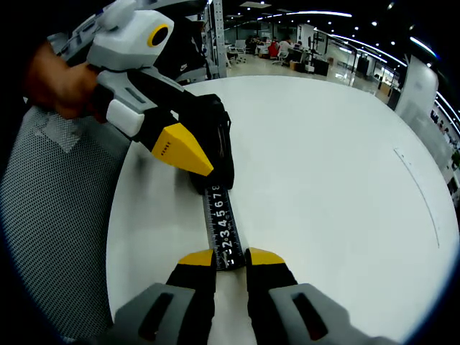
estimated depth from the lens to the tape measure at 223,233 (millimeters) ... 121
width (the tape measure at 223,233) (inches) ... 1
